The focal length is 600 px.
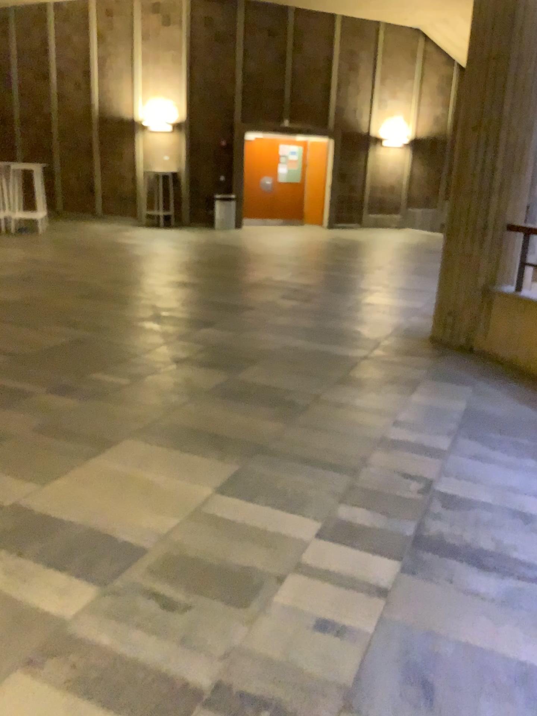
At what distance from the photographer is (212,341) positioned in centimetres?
432

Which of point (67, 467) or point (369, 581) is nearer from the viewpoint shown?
point (369, 581)

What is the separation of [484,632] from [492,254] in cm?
313

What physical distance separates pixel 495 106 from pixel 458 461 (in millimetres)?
2622

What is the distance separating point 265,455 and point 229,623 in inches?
41.9

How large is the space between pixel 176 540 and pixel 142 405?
1.25 meters

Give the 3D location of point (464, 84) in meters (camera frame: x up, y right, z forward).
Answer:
(1.86, 1.37, 4.19)

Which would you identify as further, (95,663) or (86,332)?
(86,332)

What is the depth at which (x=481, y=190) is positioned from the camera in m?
4.20

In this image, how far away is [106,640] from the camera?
1.56 m

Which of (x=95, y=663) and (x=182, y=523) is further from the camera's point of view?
(x=182, y=523)

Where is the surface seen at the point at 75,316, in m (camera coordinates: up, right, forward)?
(0.28, -1.56, 4.88)

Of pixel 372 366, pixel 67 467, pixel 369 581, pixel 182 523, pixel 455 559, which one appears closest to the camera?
pixel 369 581

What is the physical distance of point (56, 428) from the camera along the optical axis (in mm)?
2840

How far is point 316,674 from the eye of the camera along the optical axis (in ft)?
4.88

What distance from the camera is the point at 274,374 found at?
12.1 feet

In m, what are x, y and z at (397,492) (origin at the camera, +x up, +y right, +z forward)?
(-0.56, 0.51, 2.36)

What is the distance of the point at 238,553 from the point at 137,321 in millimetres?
3114

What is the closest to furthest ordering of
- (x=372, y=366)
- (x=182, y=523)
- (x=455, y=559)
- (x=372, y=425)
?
(x=455, y=559), (x=182, y=523), (x=372, y=425), (x=372, y=366)

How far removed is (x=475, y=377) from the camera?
3.82 m

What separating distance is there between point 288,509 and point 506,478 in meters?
0.97

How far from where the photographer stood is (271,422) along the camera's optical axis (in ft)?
9.83

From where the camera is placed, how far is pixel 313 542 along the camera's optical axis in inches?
79.3
